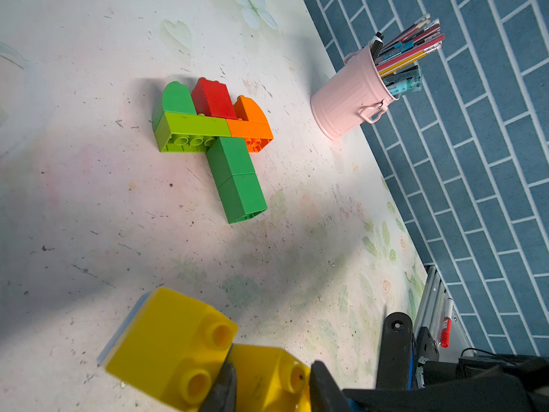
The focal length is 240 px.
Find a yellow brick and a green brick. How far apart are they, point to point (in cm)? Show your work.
Yellow brick: pixel (168, 353), depth ≈ 7.7 cm
Green brick: pixel (242, 195), depth ≈ 23.9 cm
Difference in the image plane ≈ 6.9 cm
Depth difference = 23.9 − 7.7 = 16.2 cm
Distance = √(difference in the image plane² + depth difference²) = √(6.9² + 16.2²) = 17.6 cm
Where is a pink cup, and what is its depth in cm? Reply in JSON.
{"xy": [353, 95], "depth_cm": 38.4}
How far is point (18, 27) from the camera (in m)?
0.182
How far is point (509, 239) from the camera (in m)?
0.537
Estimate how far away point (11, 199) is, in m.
0.156
